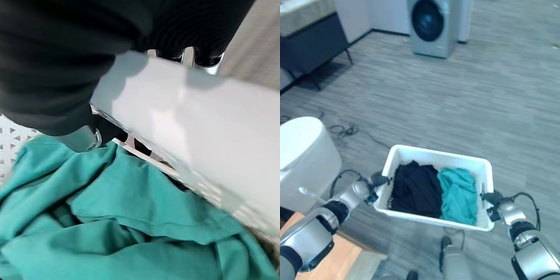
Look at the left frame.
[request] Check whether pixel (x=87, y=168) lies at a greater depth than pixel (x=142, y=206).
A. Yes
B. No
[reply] A. Yes
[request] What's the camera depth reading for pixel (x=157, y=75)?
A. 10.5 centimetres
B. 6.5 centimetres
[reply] B. 6.5 centimetres
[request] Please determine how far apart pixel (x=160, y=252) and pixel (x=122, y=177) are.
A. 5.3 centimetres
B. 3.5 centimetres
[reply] A. 5.3 centimetres
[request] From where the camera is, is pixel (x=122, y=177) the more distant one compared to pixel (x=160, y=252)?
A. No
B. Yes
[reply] B. Yes
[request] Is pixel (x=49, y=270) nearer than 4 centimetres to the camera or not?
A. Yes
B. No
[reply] B. No
